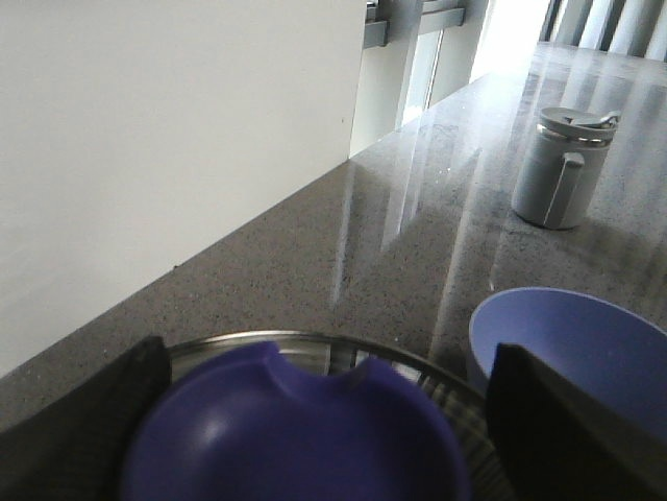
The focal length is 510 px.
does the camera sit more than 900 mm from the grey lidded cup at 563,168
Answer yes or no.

no

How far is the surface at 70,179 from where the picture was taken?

33.3 cm

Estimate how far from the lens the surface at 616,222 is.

64.2 cm

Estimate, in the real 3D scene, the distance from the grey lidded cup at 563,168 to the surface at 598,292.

13.9 cm

